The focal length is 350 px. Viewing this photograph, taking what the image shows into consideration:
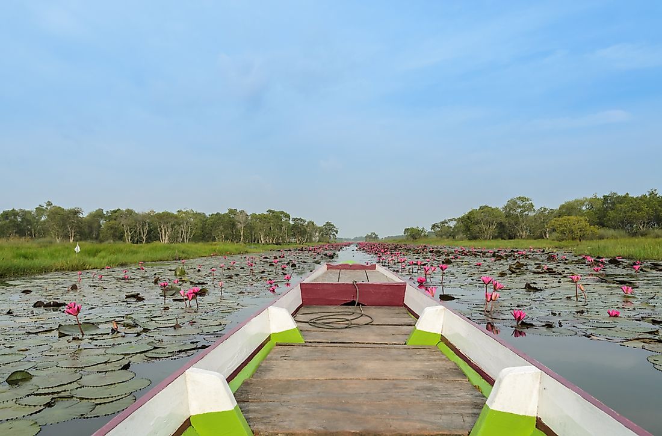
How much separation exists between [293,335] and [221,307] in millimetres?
2997

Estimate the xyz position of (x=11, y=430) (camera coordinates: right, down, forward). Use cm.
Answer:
(-169, 112, 185)

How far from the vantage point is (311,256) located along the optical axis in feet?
62.5

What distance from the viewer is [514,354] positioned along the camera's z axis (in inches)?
64.3

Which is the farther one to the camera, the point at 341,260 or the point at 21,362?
the point at 341,260

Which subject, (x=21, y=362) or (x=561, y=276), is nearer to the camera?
(x=21, y=362)

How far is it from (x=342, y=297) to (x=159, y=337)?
2.04 meters

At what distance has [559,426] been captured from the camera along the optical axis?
1292mm

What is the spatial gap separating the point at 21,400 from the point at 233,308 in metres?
3.06

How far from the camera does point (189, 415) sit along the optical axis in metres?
1.40

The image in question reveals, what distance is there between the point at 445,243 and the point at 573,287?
31.9 meters

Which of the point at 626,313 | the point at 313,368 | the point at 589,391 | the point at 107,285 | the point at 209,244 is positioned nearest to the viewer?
the point at 313,368

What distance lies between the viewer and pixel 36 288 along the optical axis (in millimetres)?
6953

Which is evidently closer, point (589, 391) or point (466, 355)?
point (466, 355)

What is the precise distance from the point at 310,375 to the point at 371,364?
0.41m

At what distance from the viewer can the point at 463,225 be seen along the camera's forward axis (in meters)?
56.1

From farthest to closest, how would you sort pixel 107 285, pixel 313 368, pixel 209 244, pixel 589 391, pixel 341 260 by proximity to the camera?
pixel 209 244 > pixel 341 260 > pixel 107 285 > pixel 589 391 > pixel 313 368

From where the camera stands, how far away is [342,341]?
2.72m

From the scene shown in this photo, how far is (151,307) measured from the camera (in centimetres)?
513

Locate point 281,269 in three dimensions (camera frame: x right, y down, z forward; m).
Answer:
(-1.60, 1.66, 11.27)

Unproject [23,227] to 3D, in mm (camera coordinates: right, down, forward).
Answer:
(-51534, 1514, 58812)

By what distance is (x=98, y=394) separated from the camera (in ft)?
7.45

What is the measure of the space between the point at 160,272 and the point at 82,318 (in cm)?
585
